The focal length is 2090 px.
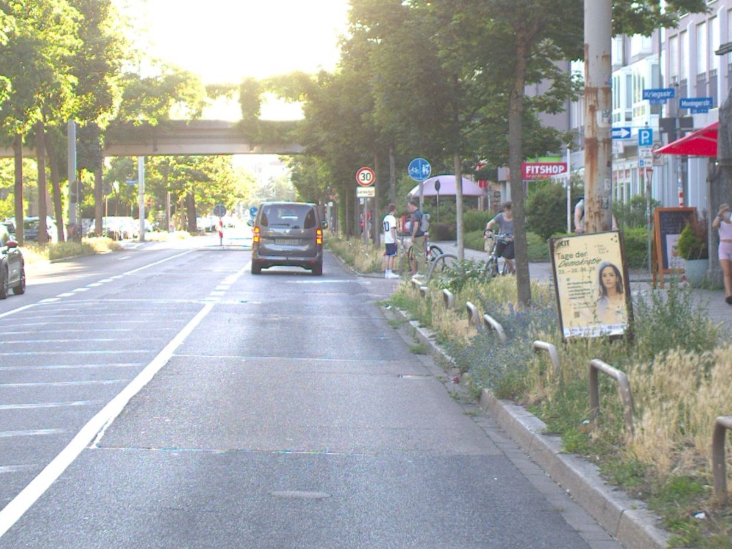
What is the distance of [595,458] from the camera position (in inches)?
498

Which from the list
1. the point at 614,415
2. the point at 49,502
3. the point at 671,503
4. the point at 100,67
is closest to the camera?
the point at 671,503

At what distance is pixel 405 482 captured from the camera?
40.8 ft

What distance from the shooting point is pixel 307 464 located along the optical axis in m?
13.3

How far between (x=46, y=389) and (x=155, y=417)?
2.41 meters

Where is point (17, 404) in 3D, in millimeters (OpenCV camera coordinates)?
(-2807, 1039, 16826)

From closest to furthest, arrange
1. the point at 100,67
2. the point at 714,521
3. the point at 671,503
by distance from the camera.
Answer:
the point at 714,521 → the point at 671,503 → the point at 100,67

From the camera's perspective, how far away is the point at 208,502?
11458 millimetres

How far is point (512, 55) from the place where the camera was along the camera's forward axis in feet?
81.6

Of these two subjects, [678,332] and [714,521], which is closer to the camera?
[714,521]

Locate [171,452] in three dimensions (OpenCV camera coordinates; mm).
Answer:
(-1290, 1171, 13866)

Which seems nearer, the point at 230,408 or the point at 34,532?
the point at 34,532

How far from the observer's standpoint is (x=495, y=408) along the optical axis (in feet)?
57.9

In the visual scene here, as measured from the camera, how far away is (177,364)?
2174 cm

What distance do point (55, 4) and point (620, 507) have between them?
5757 cm

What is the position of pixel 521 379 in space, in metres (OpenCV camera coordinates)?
(1.25, 0.84, 16.79)

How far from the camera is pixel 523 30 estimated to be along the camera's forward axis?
2522 cm

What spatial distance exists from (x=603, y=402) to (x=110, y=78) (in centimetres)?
5835

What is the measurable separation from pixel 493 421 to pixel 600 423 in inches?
94.9

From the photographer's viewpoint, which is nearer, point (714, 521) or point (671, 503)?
point (714, 521)

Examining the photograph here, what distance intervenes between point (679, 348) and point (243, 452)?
13.2 ft

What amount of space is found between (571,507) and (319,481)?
5.59 feet

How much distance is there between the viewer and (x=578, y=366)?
1627cm
